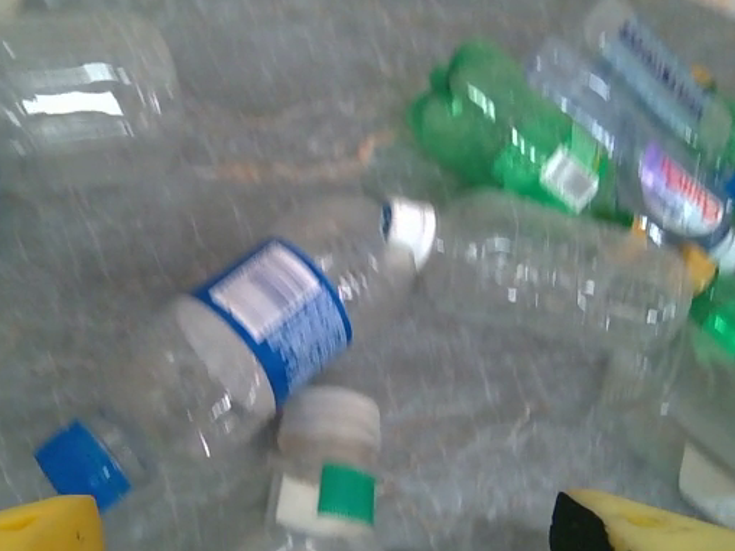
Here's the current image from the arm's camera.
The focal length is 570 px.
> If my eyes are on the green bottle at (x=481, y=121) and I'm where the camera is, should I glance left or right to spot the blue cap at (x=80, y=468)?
left
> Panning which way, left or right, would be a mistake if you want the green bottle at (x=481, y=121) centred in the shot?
left
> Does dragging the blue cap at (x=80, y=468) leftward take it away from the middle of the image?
yes
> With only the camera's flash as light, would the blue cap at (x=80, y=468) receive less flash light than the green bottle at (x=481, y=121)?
no
